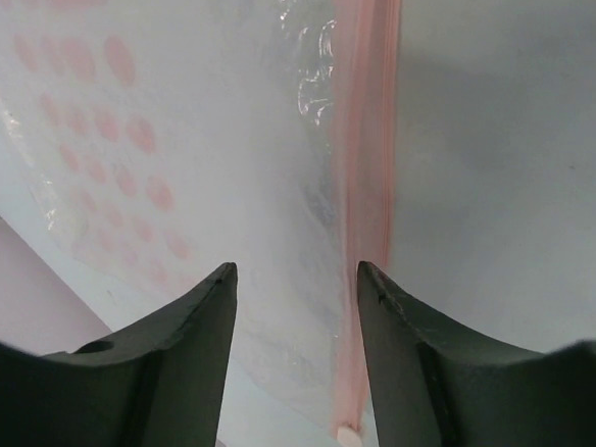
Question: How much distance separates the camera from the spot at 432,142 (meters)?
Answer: 0.127

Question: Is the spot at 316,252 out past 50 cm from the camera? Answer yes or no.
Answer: no

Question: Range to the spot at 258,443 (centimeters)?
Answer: 36.6

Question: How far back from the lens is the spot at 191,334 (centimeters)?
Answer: 9.3

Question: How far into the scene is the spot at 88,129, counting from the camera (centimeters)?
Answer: 27.3

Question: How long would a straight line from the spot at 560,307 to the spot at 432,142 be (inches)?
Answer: 2.7

